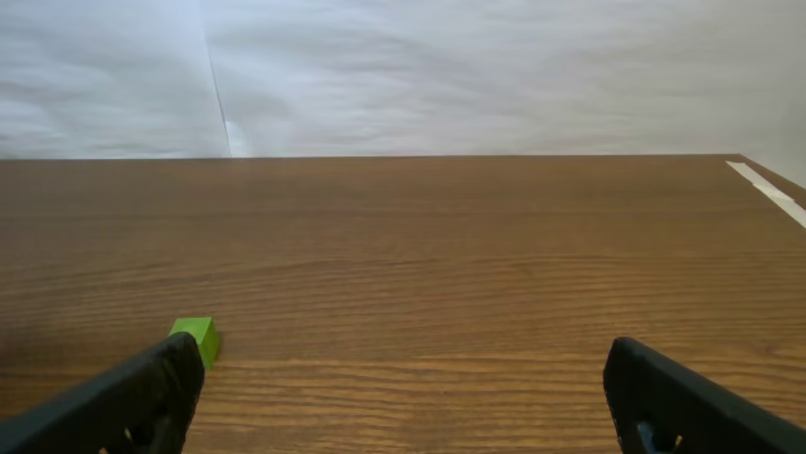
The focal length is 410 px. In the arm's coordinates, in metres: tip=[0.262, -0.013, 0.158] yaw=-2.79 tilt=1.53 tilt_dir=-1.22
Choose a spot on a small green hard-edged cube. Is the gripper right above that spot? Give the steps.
Small green hard-edged cube: pixel (203, 329)
Spot straight below the gripper: below the picture
Error right in the picture ≈ -0.147 m
Error up in the picture ≈ 0.150 m
Picture right, in the arm's axes = (cos(yaw), sin(yaw)) = (cos(-2.79), sin(-2.79)) = (-0.939, -0.344)
Picture up, in the arm's axes = (-sin(yaw), cos(yaw)) = (0.344, -0.939)
Move = error right × picture right + error up × picture up = -0.147 × (-0.939, -0.344) + 0.150 × (0.344, -0.939) = (0.190, -0.090) m
Target = tip + move = (0.262, -0.013) + (0.190, -0.090) = (0.452, -0.103) m
Distance to move = √(0.190² + (-0.090)²) = 0.210 m
Lined up (within 0.02 m)? 0.210 ≥ 0.02, so no
